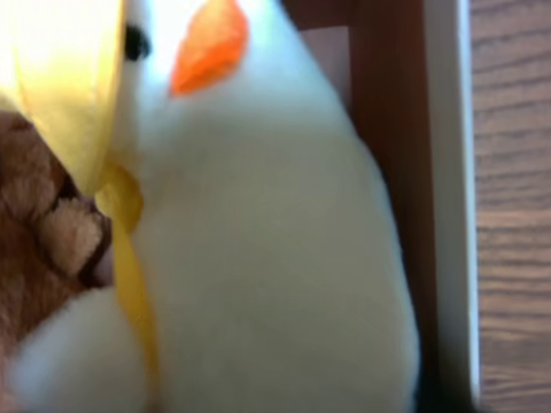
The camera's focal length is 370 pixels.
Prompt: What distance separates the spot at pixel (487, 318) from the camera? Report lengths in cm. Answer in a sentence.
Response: The spot at pixel (487, 318) is at a depth of 16.1 cm.

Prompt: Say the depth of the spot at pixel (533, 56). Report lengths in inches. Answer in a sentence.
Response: The estimated depth of the spot at pixel (533, 56) from the camera is 5.8 in.

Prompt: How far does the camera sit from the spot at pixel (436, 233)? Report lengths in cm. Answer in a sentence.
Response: The distance between the lens and the spot at pixel (436, 233) is 7.8 cm.

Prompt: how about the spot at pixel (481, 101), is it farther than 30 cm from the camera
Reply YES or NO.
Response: NO.

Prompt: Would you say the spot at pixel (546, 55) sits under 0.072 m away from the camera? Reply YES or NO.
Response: NO.

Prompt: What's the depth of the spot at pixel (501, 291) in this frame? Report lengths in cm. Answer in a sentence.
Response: Along the camera's viewing axis, the spot at pixel (501, 291) is 16.0 cm out.

